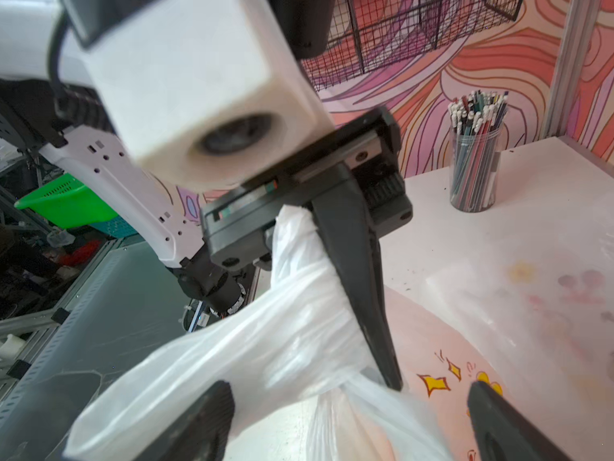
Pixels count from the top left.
Figure out the distance from the fingertips to the plastic bag near <289, 350>.
My estimate: 2.8 centimetres.

